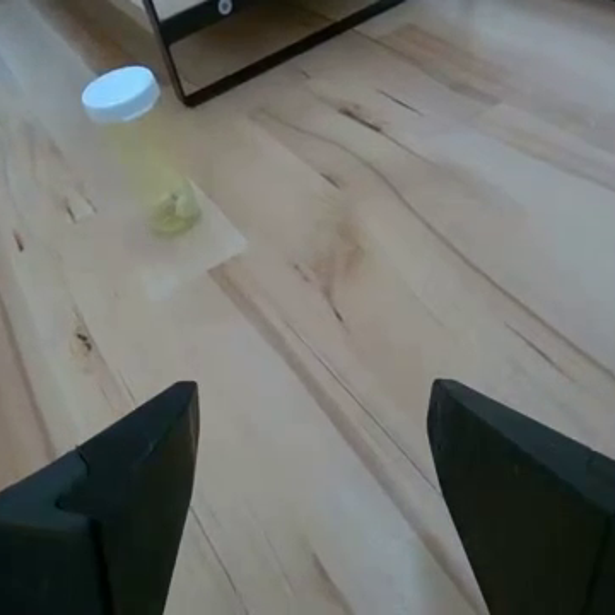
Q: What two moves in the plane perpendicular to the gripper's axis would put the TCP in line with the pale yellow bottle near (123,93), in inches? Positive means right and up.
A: (-2.3, 2.3)
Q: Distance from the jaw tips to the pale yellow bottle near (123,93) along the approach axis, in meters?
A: 0.107
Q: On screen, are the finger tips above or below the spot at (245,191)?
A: below
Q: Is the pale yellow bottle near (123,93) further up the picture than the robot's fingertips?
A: yes
